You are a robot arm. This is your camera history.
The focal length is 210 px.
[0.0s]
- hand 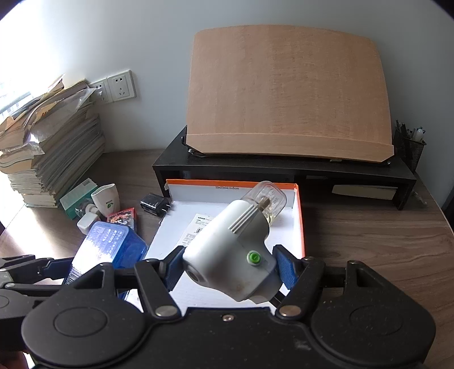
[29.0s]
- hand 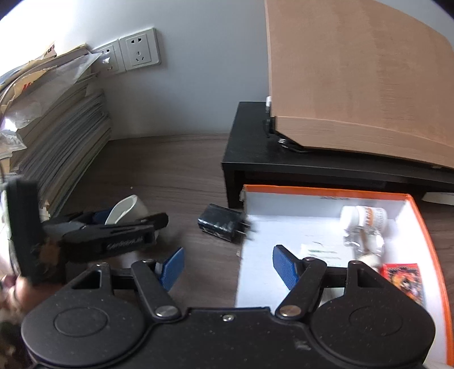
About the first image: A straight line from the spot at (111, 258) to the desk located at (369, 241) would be 0.34 m long.
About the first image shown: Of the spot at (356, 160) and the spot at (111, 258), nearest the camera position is the spot at (111, 258).
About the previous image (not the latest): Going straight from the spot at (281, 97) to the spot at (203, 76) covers 0.15 m.
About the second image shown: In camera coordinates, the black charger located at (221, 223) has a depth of 0.24 m.
